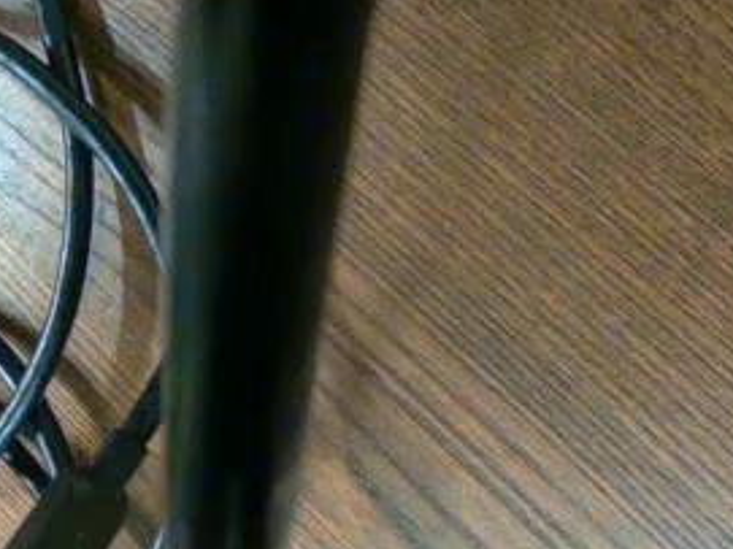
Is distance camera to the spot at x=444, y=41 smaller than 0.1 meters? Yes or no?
no
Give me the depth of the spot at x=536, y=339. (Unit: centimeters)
~15.2 centimeters
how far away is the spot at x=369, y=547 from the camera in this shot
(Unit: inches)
~6.7 inches
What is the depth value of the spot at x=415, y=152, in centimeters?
~15.3 centimeters
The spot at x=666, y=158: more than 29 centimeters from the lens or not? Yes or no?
no
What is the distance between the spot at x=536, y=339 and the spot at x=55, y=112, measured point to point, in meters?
~0.104 meters
